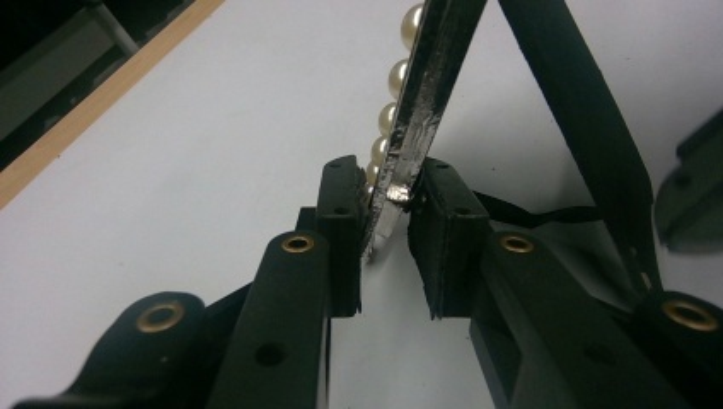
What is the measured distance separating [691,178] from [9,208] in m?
0.384

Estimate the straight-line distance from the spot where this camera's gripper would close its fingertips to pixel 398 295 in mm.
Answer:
70

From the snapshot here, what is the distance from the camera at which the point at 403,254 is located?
172 mm

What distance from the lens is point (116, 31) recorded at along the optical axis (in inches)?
58.38

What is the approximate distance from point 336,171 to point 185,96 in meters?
0.247

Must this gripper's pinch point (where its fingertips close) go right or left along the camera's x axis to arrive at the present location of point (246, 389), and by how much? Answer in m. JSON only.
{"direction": "left", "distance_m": 0.020}

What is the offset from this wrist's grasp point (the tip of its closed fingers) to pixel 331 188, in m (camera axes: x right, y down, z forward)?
(-0.013, 0.000, -0.008)

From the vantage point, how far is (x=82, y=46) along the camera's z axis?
146.7 cm

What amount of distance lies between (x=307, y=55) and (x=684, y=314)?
285 mm

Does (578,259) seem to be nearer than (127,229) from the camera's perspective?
Yes

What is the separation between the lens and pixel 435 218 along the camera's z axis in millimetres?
92

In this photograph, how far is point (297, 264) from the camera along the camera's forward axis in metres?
0.073

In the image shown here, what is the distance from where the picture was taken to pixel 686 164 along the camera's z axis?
8.5cm

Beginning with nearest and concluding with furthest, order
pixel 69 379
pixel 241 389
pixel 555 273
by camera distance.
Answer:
pixel 241 389, pixel 555 273, pixel 69 379

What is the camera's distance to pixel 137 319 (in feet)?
0.204

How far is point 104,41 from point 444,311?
1.927m

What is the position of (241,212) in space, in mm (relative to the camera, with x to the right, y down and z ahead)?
(-69, 4, 212)

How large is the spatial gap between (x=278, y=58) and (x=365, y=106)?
110mm

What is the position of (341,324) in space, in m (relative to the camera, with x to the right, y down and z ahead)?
(-0.009, 0.052, 0.159)

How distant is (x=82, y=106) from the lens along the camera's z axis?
384 mm

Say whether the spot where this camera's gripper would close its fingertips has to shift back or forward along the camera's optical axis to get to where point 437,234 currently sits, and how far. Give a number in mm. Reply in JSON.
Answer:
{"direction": "back", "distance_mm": 18}

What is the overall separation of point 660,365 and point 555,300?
0.063ft

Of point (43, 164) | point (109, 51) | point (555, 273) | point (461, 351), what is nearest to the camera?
point (555, 273)

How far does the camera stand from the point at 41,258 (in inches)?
9.09

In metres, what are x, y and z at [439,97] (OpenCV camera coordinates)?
(0.016, -0.023, 0.079)

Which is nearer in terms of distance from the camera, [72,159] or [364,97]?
[364,97]

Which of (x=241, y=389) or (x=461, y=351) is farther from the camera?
(x=461, y=351)
